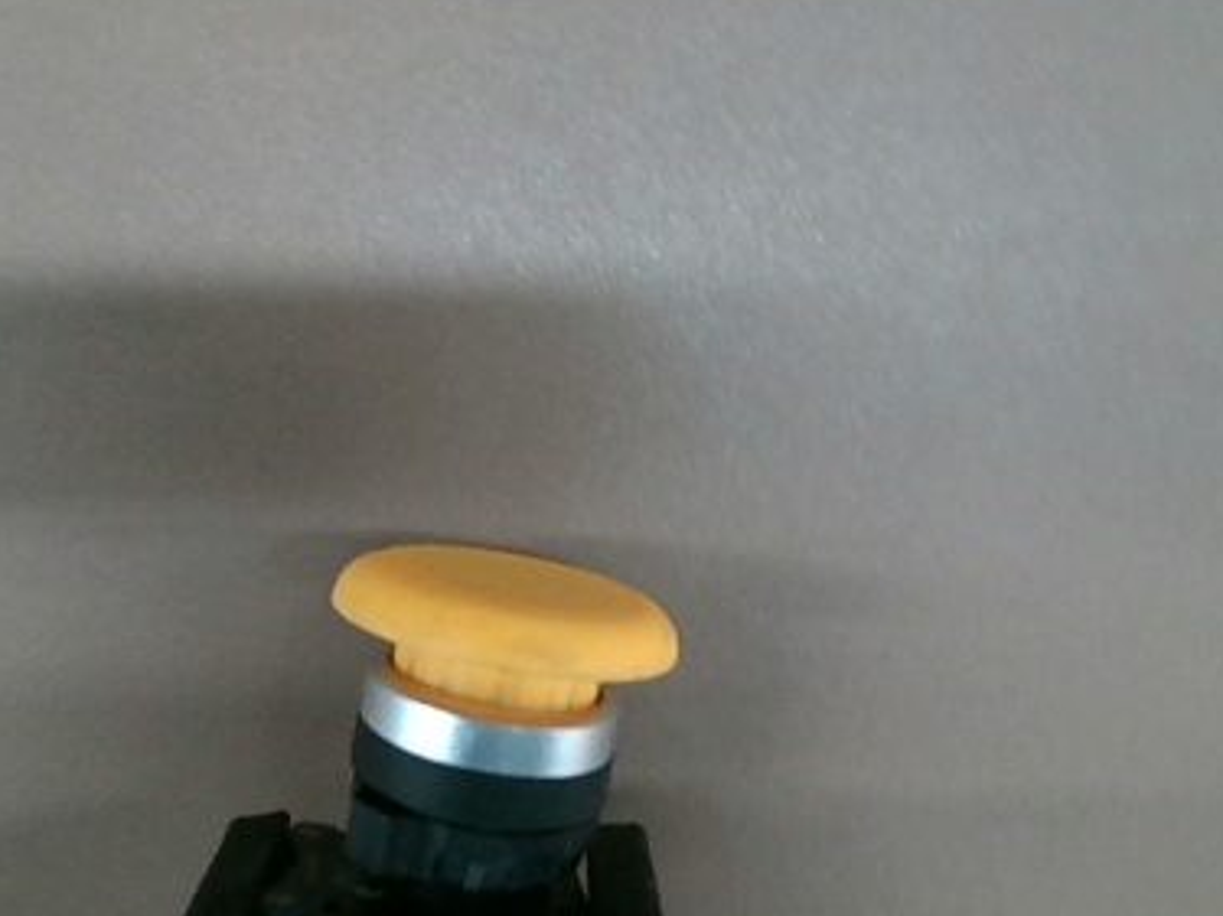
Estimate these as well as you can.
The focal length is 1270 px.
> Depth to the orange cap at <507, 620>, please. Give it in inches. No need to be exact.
Somewhere near 5 inches.
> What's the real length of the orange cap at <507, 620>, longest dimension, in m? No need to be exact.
Estimated 0.04 metres.
